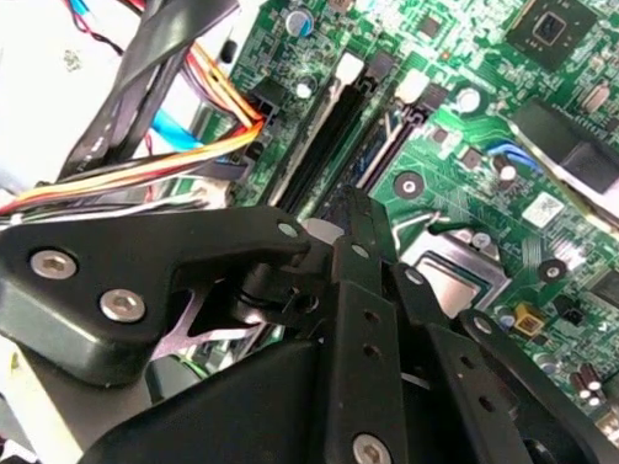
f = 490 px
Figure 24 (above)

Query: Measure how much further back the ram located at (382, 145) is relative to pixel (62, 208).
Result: 2.7 centimeters
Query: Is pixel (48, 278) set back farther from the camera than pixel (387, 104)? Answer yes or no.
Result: No
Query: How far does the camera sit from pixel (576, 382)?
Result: 22.9 centimeters
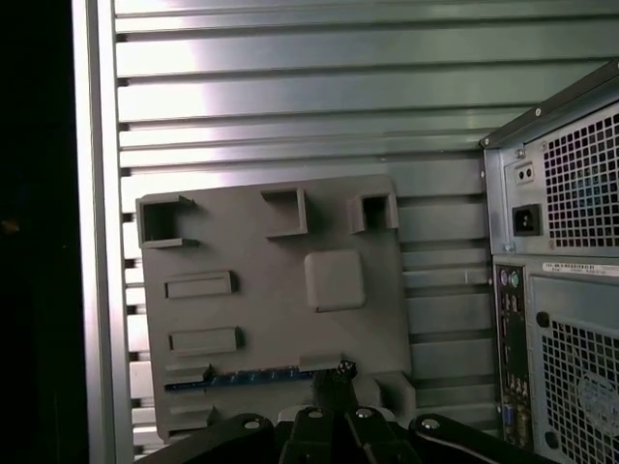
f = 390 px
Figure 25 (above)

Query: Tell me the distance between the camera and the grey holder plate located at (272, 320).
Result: 32.0 centimeters
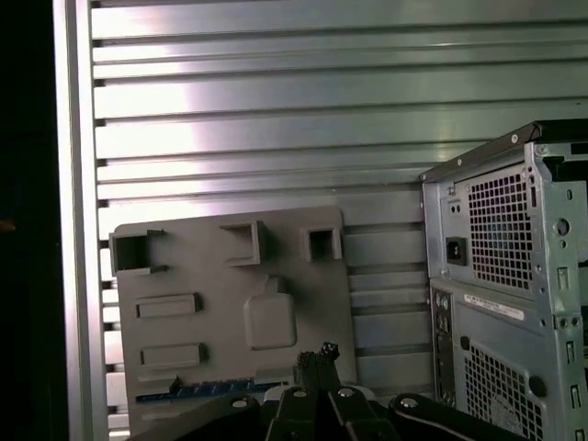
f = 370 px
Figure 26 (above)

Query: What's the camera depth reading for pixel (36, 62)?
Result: 114.1 centimeters
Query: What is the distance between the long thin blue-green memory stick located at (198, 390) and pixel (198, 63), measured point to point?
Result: 30.9 centimeters
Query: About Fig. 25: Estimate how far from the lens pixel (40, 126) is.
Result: 110.7 centimeters
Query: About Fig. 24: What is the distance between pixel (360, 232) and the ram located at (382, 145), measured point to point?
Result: 4.8 centimeters
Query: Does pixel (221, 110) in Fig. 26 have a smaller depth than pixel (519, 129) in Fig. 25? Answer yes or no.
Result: No
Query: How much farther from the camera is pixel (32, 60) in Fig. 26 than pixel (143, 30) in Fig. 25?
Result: 80.7 centimeters
